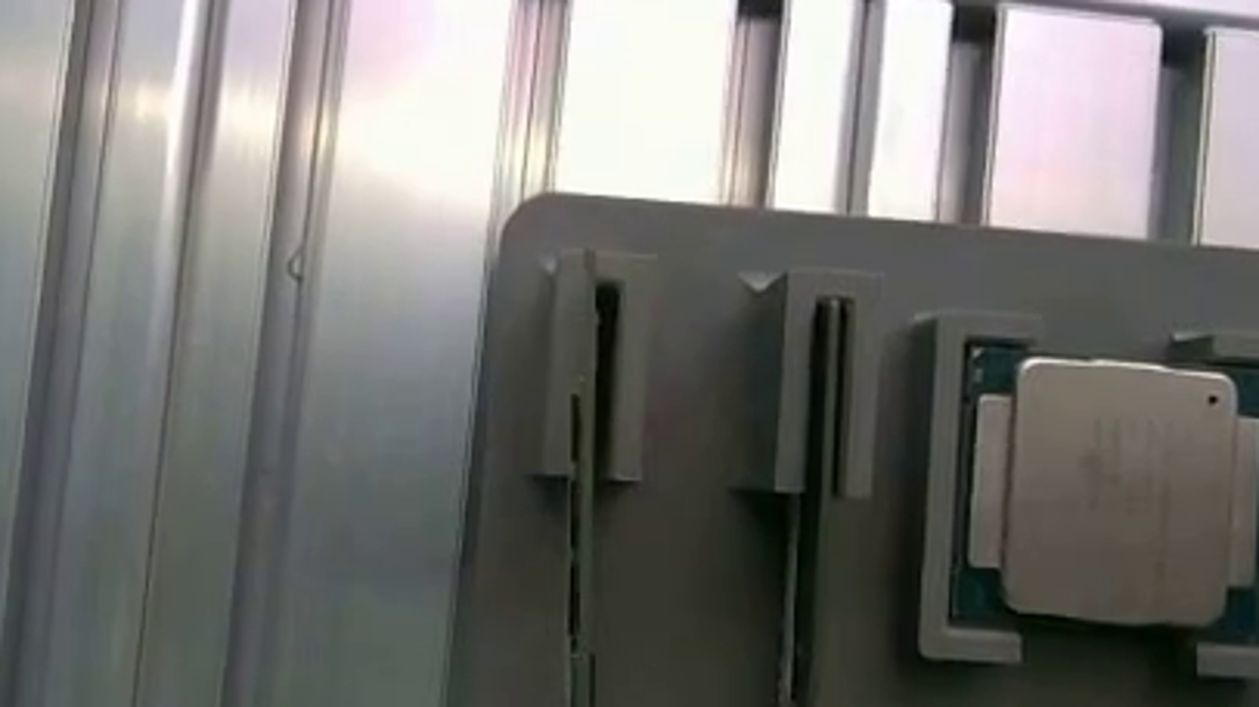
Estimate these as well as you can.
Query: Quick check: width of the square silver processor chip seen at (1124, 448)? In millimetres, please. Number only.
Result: 38
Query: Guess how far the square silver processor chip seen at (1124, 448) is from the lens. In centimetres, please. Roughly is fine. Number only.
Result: 20
